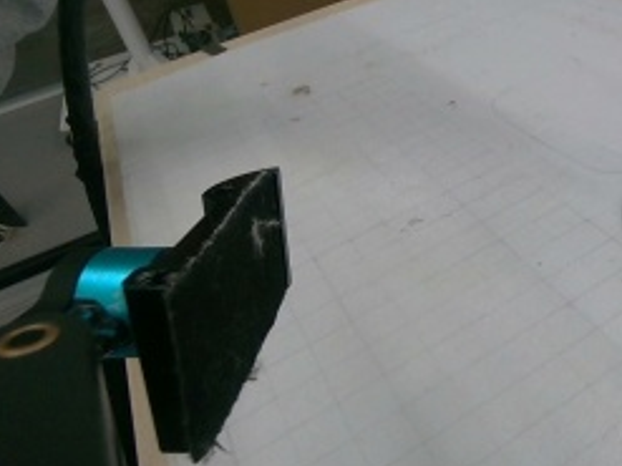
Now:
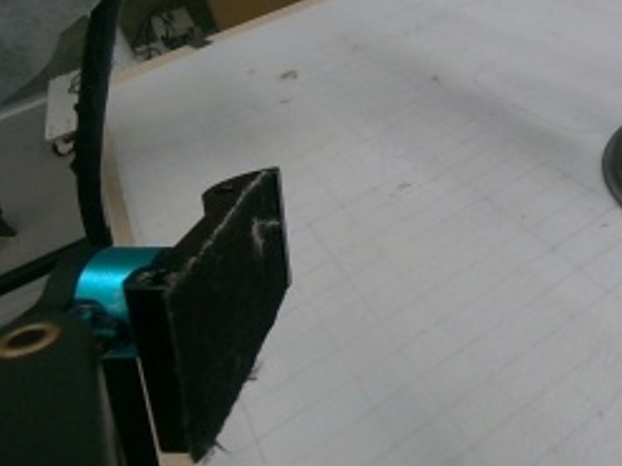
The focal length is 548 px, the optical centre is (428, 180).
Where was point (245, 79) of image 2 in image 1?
[257, 91]
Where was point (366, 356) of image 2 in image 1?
[367, 413]
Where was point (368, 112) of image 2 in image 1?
[381, 135]
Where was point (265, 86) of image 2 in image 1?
[277, 101]
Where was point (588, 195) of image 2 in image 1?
[608, 244]
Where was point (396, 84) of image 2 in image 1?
[411, 106]
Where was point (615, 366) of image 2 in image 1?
out of view
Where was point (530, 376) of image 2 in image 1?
[541, 451]
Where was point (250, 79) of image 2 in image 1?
[262, 91]
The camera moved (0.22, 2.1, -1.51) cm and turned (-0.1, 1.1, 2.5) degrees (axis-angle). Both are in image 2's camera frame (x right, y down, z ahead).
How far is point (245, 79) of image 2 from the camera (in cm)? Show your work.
Same point in image 1: (257, 91)
Lens distortion: small
Without the rotation = (257, 91) rotated by (0.1, -1.1, -2.5) degrees = (242, 97)
Disparity in y = 97 - 79 = 18 px
Pixels from centre = 97 - 180 = -83 px
Depth = (focal length × move down - pixels from centre × move ahead) / disparity = (548 × 2.1 - (-83) × (-1.51)) / 18 = (1150.8 - 125.33) / 18 = 1025.47 / 18 = 57.0 cm
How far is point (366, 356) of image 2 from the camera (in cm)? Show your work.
Same point in image 1: (367, 413)
Lens distortion: small
Without the rotation = (367, 413) rotated by (0.1, -1.1, -2.5) degrees = (367, 415)
Disparity in y = 415 - 356 = 59 px
Pixels from centre = 415 - 180 = 235 px
Depth = (focal length × move down - pixels from centre × move ahead) / disparity = (548 × 2.1 - 235 × (-1.51)) / 59 = (1150.8 - (-354.85)) / 59 = 1505.65 / 59 = 25.5 cm
